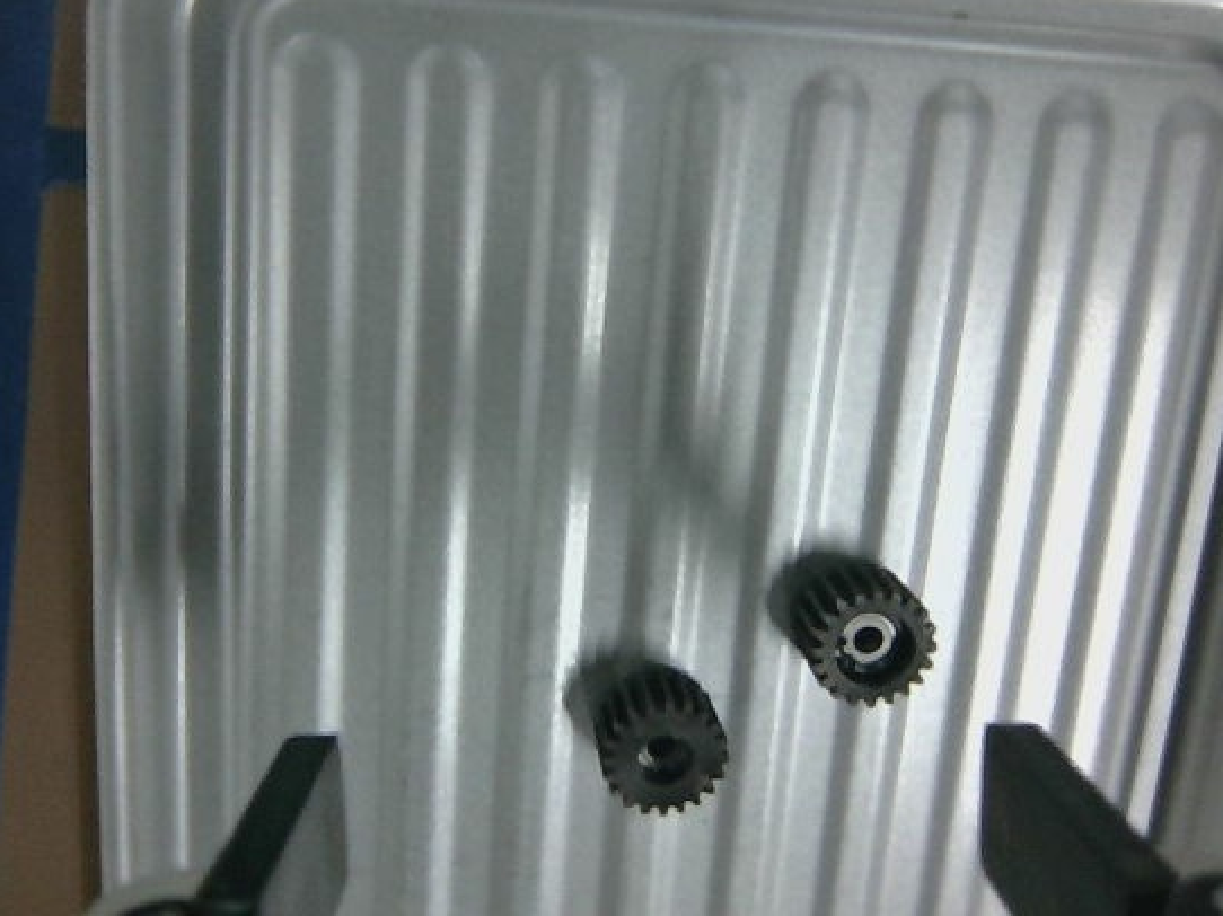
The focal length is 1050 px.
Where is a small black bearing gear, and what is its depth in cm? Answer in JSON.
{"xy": [660, 736], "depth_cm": 17.8}
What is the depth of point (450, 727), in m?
0.183
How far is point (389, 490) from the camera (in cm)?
17.3
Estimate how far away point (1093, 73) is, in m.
0.168
